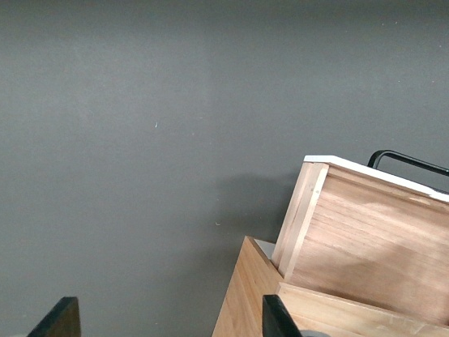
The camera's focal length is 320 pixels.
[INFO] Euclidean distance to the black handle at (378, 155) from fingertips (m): 0.38
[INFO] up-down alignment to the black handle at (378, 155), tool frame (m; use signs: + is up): 0.10
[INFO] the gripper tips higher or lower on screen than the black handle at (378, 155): lower
